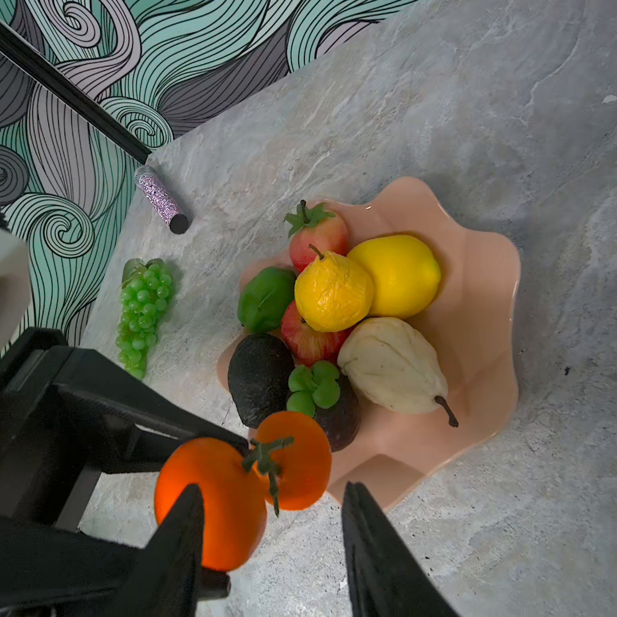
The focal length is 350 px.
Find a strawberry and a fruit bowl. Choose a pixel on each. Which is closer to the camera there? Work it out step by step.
Strawberry: pixel (316, 223), depth ≈ 29.7 cm
Fruit bowl: pixel (402, 446), depth ≈ 24.8 cm
Compare the depths: 24.8 < 29.7
Answer: fruit bowl
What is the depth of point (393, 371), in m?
0.23
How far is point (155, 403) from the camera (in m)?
0.14
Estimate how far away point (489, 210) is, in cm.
30.3
